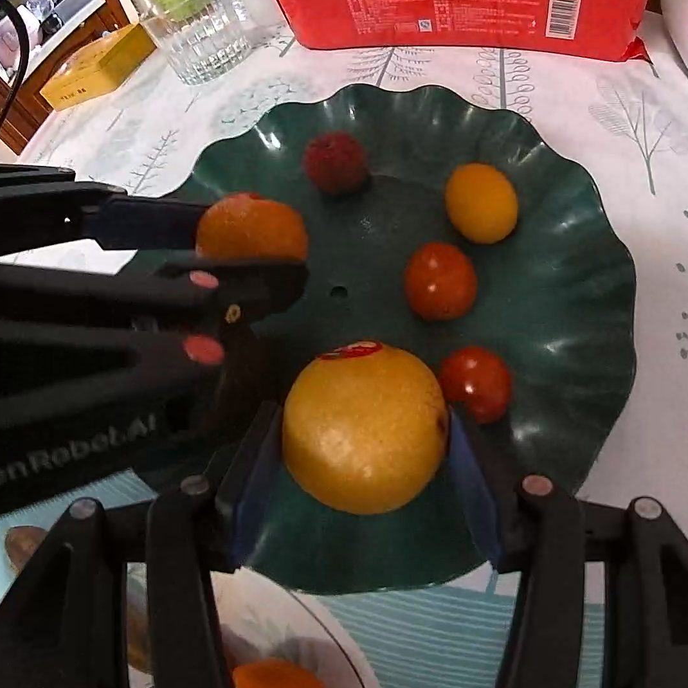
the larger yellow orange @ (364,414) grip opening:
2 in
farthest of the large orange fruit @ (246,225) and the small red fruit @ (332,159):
the small red fruit
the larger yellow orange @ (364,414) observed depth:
4 in
